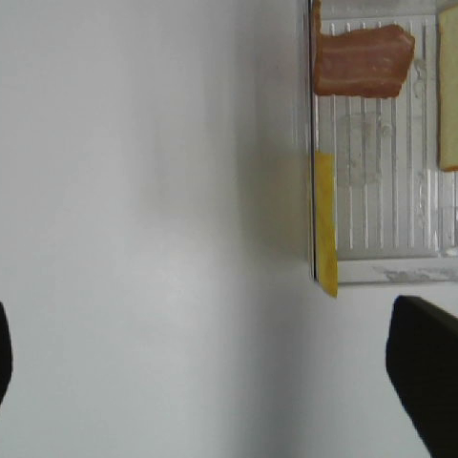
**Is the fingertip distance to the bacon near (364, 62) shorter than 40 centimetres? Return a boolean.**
True

